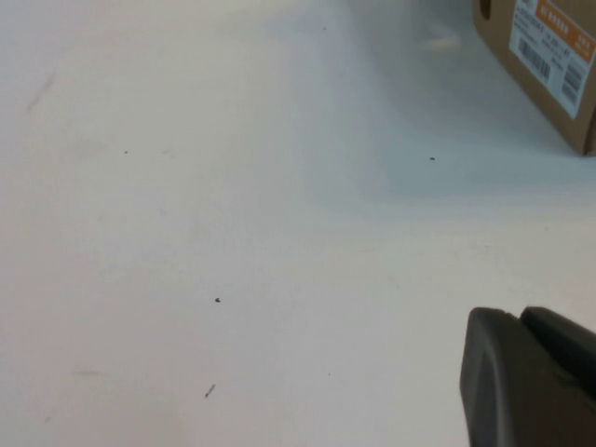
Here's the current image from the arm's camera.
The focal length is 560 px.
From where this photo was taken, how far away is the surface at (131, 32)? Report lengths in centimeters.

around 53.5 cm

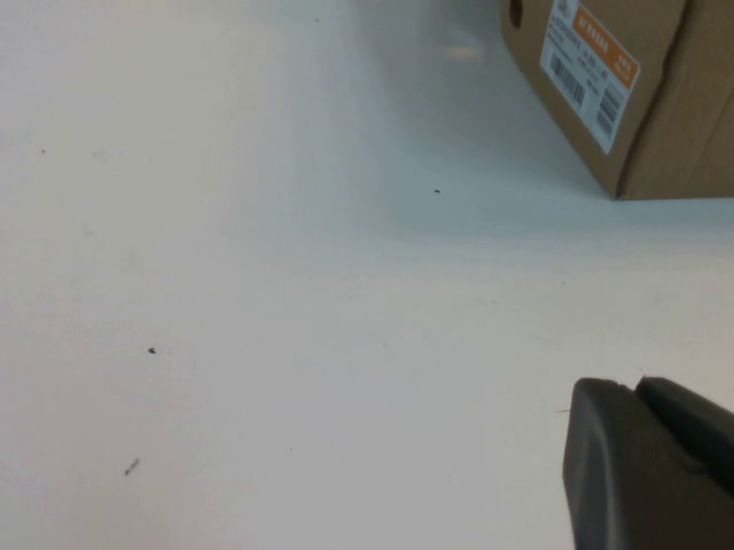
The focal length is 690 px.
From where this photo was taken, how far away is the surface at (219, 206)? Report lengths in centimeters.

around 33.8 cm

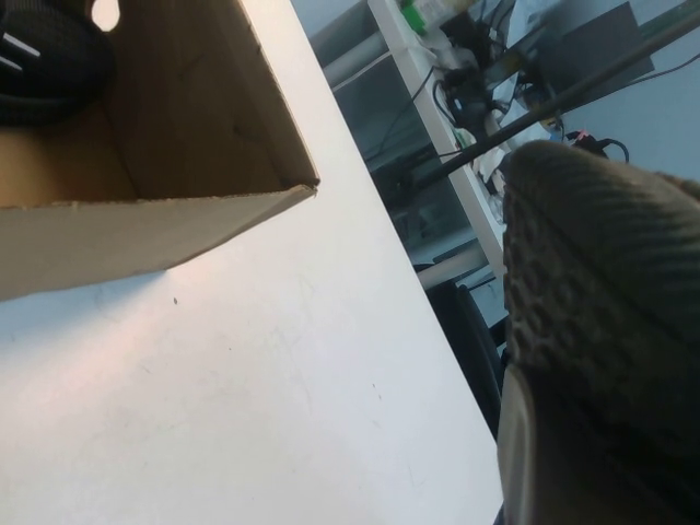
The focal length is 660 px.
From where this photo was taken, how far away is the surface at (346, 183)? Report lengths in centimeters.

around 74.3 cm

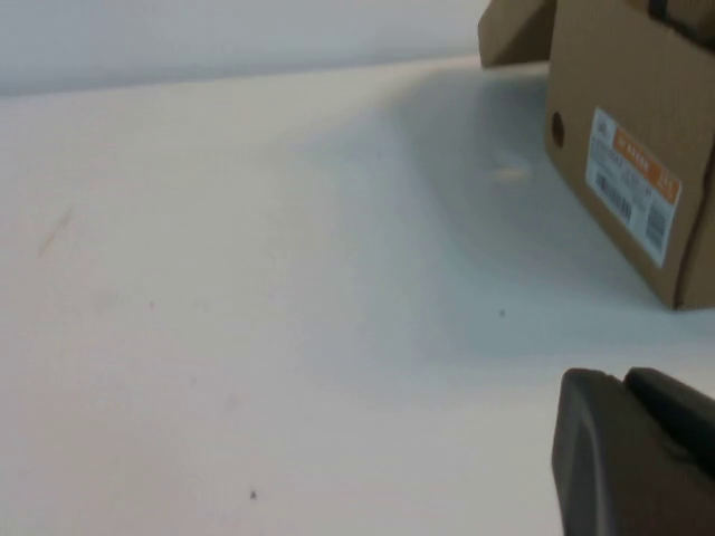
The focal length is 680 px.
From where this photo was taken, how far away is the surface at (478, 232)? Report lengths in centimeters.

around 45.0 cm

